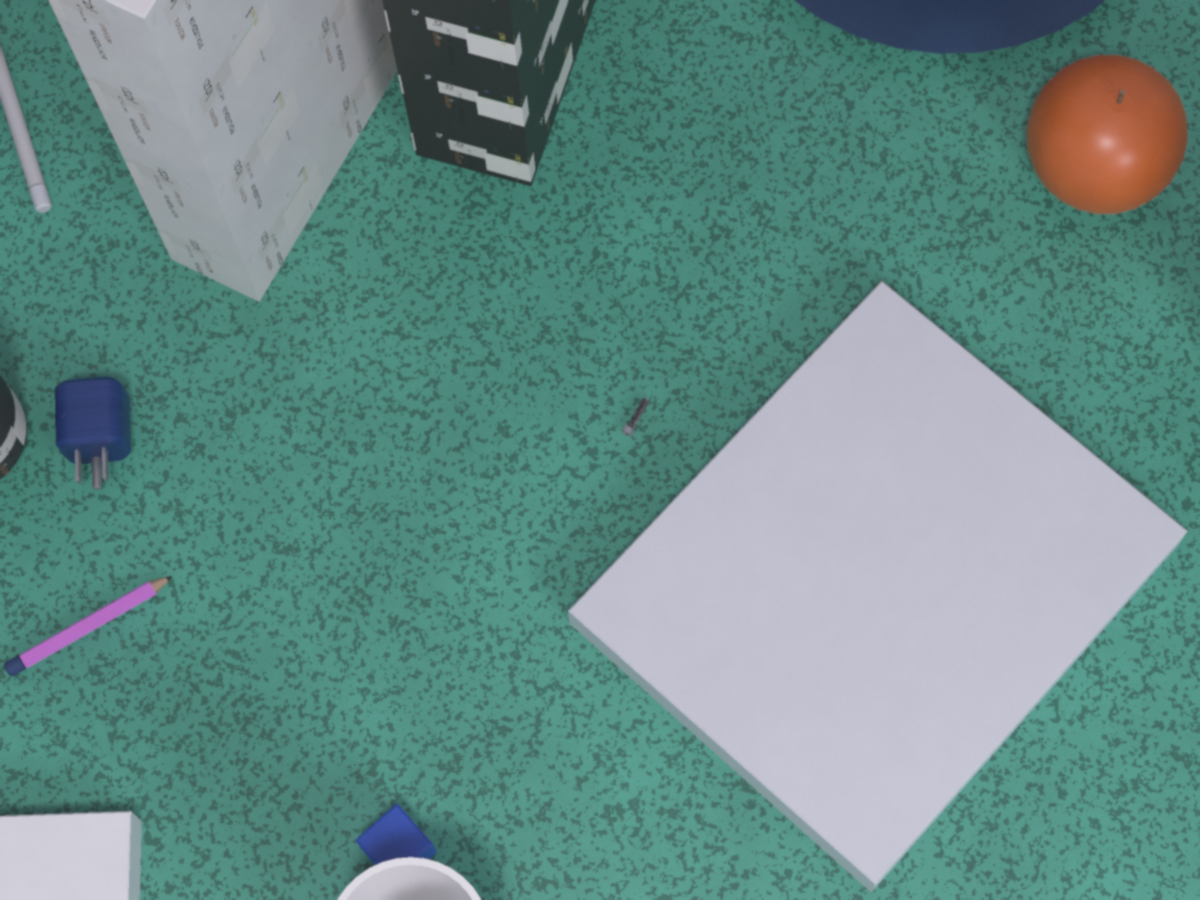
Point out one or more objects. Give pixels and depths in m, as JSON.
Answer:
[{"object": "plug", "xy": [92, 424], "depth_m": 1.190}, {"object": "pencil", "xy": [84, 626], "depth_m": 1.186}]

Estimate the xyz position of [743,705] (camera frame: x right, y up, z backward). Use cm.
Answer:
(6.5, -11.6, -114.8)

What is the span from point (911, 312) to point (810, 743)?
0.214m

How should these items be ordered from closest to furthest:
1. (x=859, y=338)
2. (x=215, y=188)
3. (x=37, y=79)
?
(x=215, y=188) < (x=859, y=338) < (x=37, y=79)

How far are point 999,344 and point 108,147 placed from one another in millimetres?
453

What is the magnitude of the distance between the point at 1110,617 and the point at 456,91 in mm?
386

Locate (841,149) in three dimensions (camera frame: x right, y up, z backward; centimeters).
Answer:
(12.0, 14.9, -126.2)

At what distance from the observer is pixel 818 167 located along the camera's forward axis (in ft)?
4.130

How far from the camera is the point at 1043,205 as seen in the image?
125.0 centimetres

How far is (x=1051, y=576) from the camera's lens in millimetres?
1164

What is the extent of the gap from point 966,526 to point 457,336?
263 mm

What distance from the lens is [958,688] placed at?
1149mm

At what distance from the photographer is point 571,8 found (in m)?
1.229

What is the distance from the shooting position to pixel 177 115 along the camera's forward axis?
1051mm

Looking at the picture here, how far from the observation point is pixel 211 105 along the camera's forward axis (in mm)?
1070

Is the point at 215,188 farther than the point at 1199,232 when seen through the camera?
No

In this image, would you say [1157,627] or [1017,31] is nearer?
[1157,627]

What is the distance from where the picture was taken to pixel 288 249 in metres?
1.248
